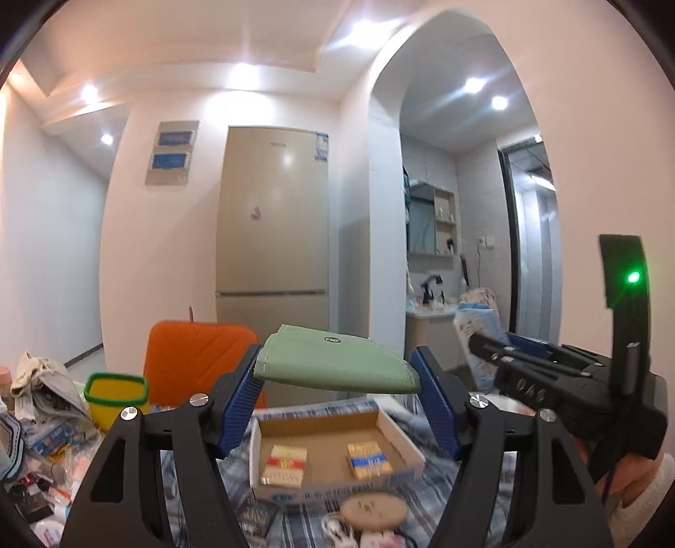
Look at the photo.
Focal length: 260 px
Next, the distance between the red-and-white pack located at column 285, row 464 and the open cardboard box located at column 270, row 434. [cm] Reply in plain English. Straight-line distance, the red-and-white pack located at column 285, row 464 to the open cardboard box located at column 270, row 434: 11 cm.
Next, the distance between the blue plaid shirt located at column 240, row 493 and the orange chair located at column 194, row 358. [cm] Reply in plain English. Straight-line distance, the blue plaid shirt located at column 240, row 493 to the orange chair located at column 194, row 358: 42 cm.
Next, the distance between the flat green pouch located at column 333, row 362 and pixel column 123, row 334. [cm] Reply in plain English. Straight-line distance, the flat green pouch located at column 333, row 362 to pixel column 123, row 334: 182 cm.
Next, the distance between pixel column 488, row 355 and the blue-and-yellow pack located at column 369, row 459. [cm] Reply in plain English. Straight-line distance, pixel column 488, row 355 to the blue-and-yellow pack located at column 369, row 459: 28 cm.
